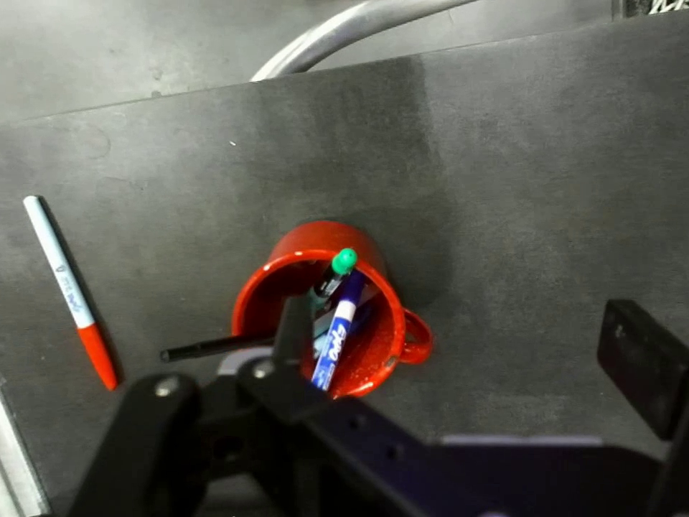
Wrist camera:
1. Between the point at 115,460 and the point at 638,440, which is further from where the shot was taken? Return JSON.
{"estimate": "point at 638,440"}
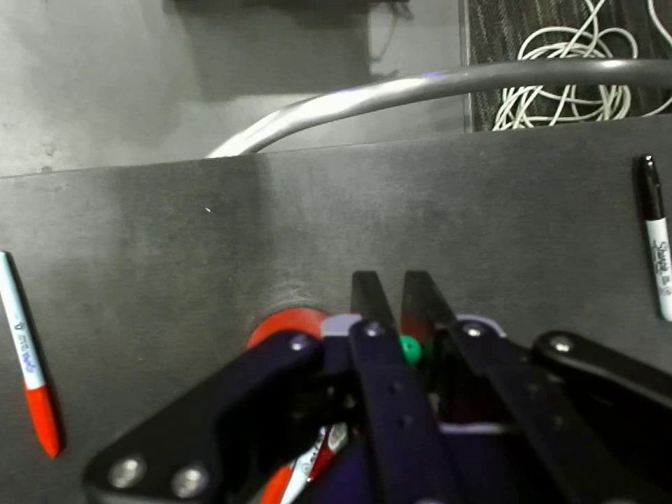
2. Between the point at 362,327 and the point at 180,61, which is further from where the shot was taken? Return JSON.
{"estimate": "point at 180,61"}
